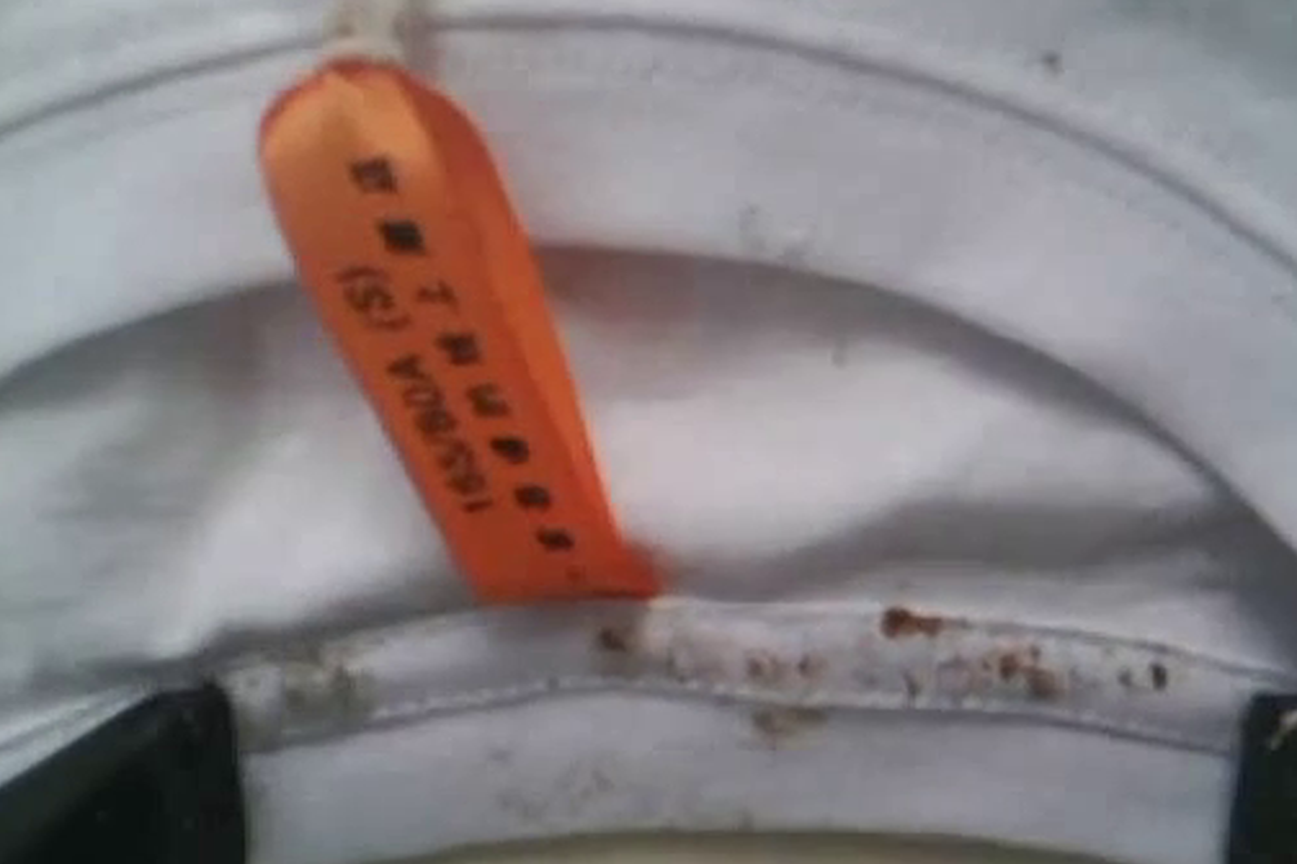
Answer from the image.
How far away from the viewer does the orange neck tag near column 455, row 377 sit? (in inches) It's about 3.6 in away.
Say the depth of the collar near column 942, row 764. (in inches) Roughly 4.7 in.
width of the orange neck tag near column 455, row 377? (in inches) My estimate is 0.6 in.
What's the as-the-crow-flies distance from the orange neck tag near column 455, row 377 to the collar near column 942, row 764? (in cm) 6.0 cm or so.
